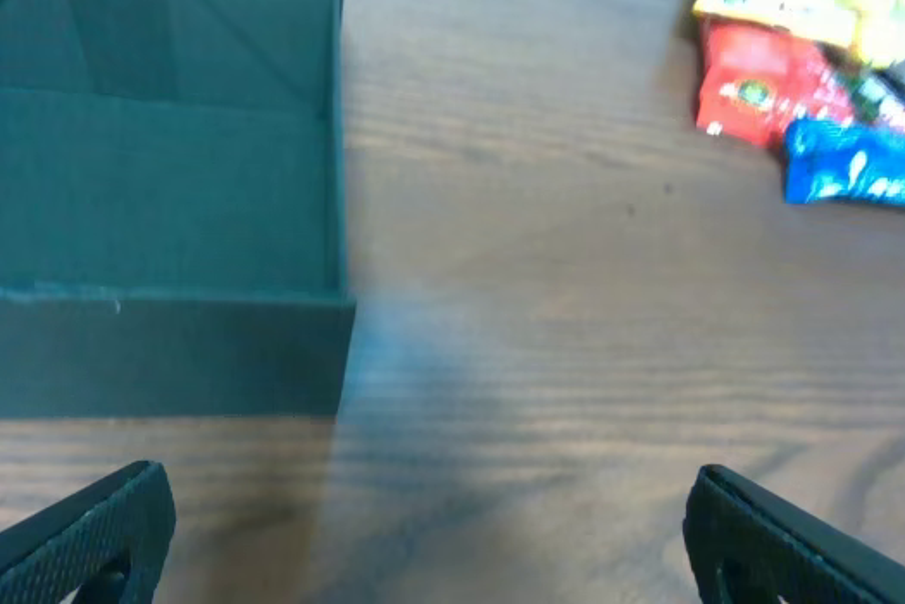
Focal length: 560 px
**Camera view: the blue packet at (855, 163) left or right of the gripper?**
Right.

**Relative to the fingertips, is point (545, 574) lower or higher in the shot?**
Lower.

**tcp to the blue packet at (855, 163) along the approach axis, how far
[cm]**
27.7 cm.

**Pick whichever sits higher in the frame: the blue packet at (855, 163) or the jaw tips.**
The blue packet at (855, 163).

